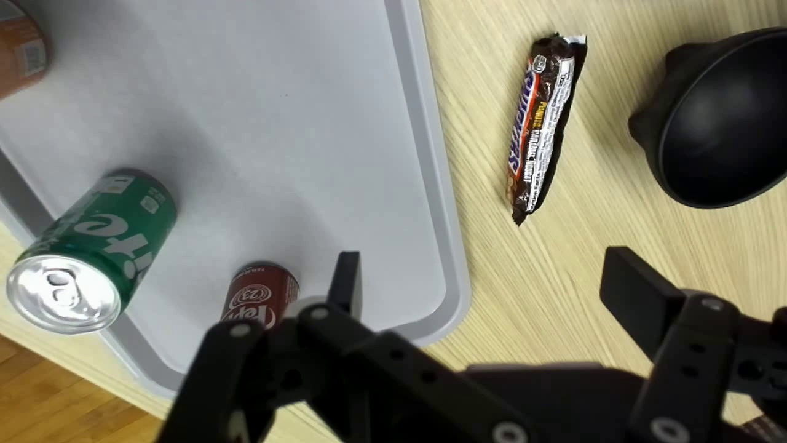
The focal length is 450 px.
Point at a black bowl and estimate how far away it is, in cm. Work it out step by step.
Pixel: (725, 117)
Edges: (707, 43), (707, 208)
Apparent size = 208 − 43 = 165 px
Physical size ≈ 11.3 cm
Depth = focal length × physical size ÷ apparent size = 450 × 11.3 ÷ 165 = 30.8 cm
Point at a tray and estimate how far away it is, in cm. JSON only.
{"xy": [320, 141], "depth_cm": 32.1}
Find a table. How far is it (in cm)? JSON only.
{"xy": [522, 271], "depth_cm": 41.3}
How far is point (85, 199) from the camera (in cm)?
27.8
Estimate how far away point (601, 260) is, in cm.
42.0
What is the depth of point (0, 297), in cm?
35.3
